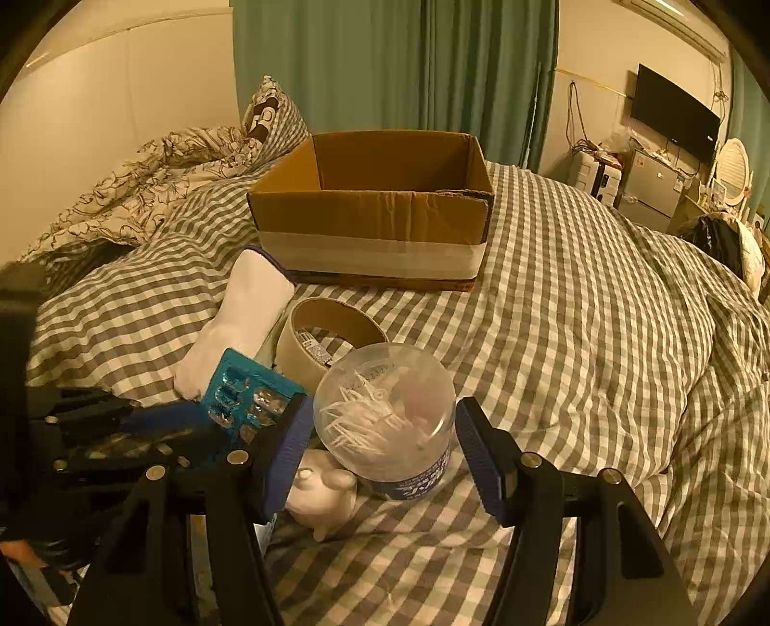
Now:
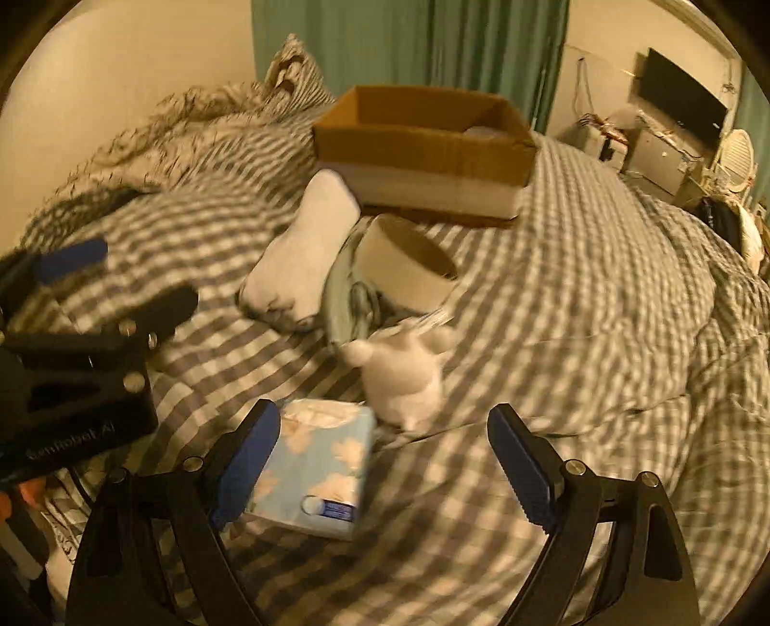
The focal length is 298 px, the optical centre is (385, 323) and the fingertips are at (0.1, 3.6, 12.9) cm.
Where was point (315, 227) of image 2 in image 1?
[236, 317]
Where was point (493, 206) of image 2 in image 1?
[445, 269]
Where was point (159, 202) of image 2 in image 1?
[112, 276]
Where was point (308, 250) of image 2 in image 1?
[228, 343]
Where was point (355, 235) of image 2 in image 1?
[282, 321]
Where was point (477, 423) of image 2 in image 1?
[384, 534]
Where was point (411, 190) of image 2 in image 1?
[353, 257]
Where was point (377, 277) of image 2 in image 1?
[293, 374]
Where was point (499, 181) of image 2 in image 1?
[448, 241]
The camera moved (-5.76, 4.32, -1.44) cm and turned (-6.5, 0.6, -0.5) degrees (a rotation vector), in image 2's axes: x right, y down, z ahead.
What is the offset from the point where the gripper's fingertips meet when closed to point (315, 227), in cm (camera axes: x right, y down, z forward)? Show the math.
In image 1: (236, 317)
Lens distortion: too large to triangulate
Depth ≈ 21.1 cm
Right of the camera ≈ -5.2 cm
Down from the camera ≈ -7.2 cm
From the fingertips = (right, down, depth) - fingertips = (-5.2, -7.2, 21.1) - (0.1, 3.6, 12.9) = (-5.3, -10.8, 8.2) cm
Between the fingers? no
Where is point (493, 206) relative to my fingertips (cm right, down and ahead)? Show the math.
In image 1: (445, 269)
Lens distortion: too large to triangulate
Depth ≈ 27.9 cm
Right of the camera ≈ 11.3 cm
Down from the camera ≈ -12.2 cm
From the fingertips = (right, down, depth) - fingertips = (11.3, -12.2, 27.9) - (0.1, 3.6, 12.9) = (11.2, -15.8, 15.0) cm
Between the fingers? no
